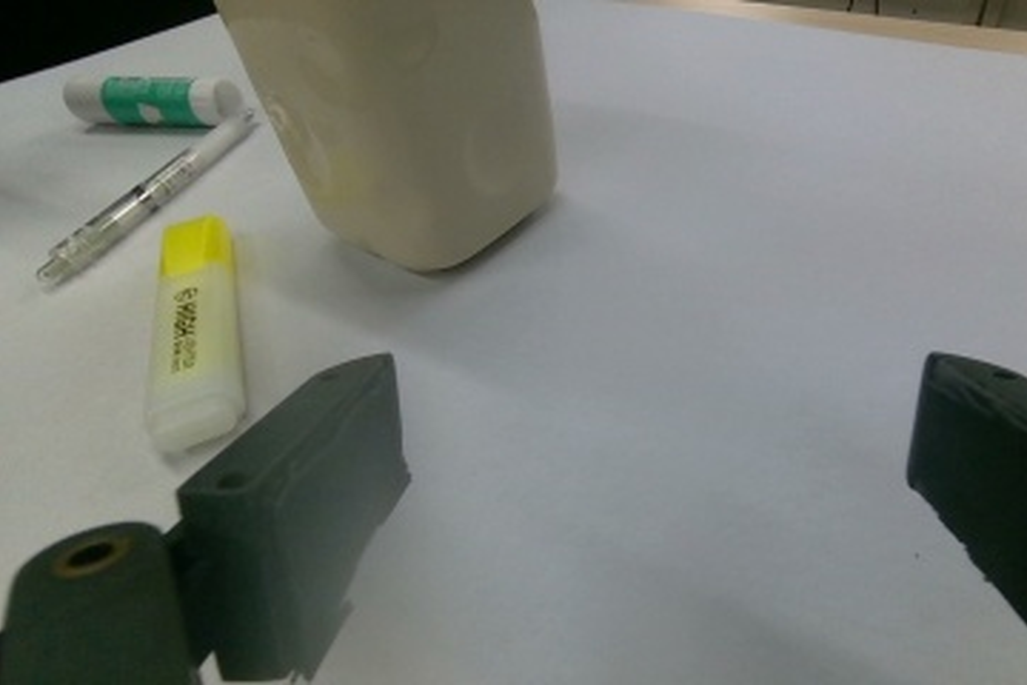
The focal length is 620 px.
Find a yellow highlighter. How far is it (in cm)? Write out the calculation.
Location: (195, 378)
Edges: (155, 333), (238, 333)
Size in pixels = 238 - 155 = 83 px
Physical size ≈ 2.5 cm
Distance from the camera = focal length * physical size / size in pixels = 620 * 2.5 / 83 = 18.7 cm
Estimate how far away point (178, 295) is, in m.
0.211
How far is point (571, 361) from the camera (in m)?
0.194
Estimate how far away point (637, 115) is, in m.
0.312
